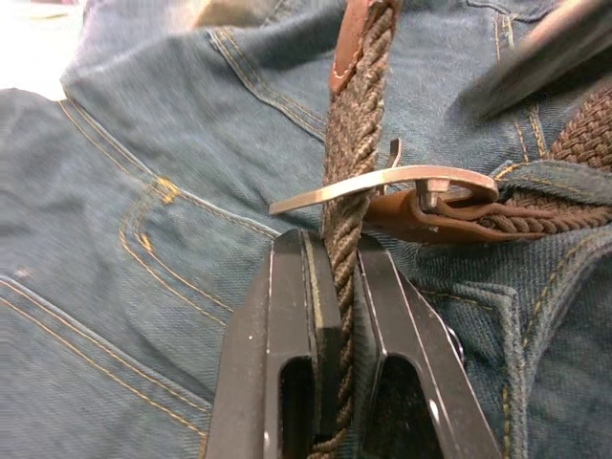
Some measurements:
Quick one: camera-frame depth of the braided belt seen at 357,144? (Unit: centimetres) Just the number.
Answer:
7.4
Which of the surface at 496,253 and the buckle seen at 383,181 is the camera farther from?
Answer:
surface at 496,253
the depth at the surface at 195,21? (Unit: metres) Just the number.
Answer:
0.239
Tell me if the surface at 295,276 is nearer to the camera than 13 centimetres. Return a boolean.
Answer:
True
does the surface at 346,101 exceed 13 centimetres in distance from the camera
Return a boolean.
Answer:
False
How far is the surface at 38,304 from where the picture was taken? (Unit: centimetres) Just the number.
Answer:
16.7
